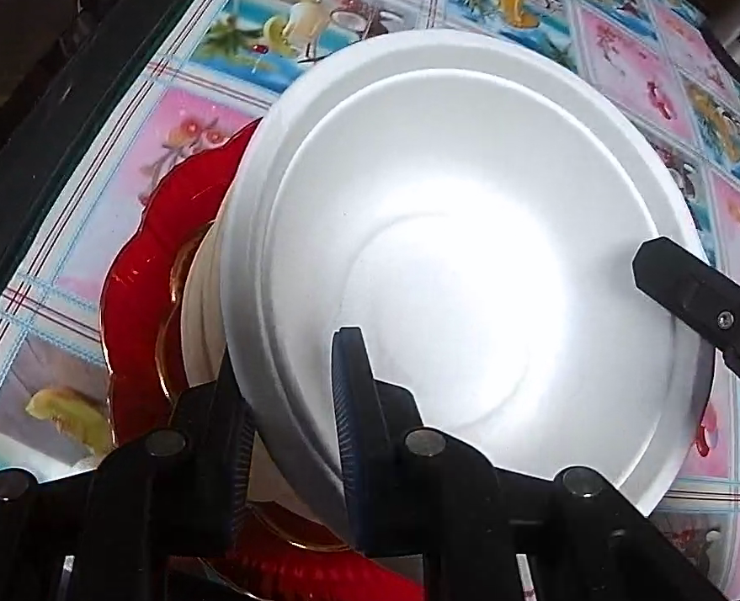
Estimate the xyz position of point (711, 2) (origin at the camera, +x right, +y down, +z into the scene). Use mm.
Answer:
(1086, -813, 1127)

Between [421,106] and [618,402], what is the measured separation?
0.112 metres

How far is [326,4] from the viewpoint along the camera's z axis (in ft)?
1.002

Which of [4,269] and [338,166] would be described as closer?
[338,166]

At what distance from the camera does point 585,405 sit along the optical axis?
0.521ft

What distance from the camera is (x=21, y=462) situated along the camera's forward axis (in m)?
0.161

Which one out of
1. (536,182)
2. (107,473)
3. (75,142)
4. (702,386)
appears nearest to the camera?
(107,473)

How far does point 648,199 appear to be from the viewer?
15.3 cm

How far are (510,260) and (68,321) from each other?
0.560 feet

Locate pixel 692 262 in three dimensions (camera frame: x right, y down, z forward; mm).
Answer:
(99, -7, 137)

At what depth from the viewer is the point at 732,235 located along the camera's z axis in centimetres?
37.9

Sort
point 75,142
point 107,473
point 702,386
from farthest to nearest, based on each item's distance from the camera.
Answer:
point 75,142
point 702,386
point 107,473

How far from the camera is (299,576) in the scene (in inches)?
5.99

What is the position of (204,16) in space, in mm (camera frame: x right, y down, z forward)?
(-98, -170, 268)

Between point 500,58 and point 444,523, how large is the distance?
0.133 m

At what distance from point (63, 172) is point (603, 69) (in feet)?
1.395

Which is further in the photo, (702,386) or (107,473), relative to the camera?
(702,386)

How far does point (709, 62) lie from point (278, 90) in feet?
1.945

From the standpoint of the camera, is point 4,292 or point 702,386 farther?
point 4,292

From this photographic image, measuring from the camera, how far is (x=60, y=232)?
19.6 centimetres

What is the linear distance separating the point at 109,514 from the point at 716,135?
58.3 centimetres

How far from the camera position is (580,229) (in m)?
0.166

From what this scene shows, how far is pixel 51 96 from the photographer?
21.4cm
